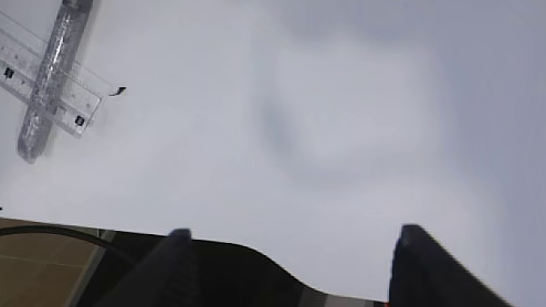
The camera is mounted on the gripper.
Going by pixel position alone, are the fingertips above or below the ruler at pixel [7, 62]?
Below.
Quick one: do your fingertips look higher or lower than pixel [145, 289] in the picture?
Higher.
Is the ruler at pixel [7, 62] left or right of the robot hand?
Left.
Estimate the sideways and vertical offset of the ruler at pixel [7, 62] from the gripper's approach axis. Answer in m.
Left 0.162m / down 0.024m.
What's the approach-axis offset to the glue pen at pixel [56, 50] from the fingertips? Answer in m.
About 0.205m.
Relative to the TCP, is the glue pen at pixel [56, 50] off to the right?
No.
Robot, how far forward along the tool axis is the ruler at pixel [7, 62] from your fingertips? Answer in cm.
About 21.1cm.
